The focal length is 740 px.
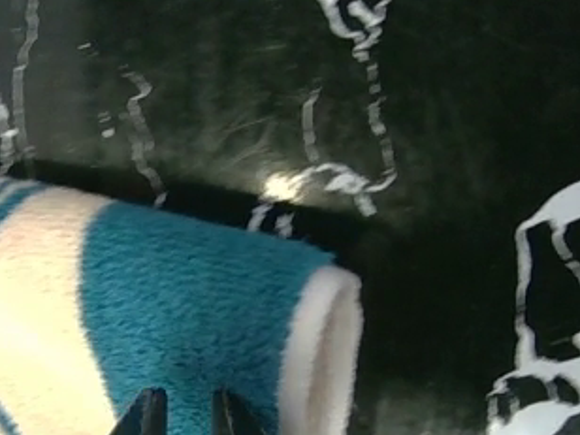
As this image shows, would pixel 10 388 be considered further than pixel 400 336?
Yes

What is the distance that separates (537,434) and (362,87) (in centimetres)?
7.4

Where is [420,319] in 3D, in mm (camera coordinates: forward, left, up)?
(149, -26, -20)

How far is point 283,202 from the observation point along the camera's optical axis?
15.4 cm

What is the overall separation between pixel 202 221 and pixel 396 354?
0.05 meters

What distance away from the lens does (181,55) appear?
156 mm

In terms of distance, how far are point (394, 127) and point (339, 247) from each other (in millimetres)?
26

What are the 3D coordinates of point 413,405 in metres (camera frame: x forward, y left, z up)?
(0.153, -0.025, -0.039)

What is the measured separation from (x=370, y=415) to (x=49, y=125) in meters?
0.10

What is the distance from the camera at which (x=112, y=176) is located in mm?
168

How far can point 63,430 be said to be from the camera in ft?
0.58

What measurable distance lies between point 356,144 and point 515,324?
0.148 ft

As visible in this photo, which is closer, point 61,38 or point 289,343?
point 289,343

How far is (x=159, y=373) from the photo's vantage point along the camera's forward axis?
152 millimetres

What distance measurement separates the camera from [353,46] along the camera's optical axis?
5.64 inches

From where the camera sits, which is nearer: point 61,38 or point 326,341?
point 326,341

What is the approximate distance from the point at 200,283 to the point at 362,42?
2.13 inches

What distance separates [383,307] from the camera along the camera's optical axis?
0.497ft

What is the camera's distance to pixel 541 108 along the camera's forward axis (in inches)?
5.29

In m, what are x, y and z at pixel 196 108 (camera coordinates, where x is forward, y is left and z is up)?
(0.157, 0.020, 0.023)

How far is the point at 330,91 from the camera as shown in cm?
14.6
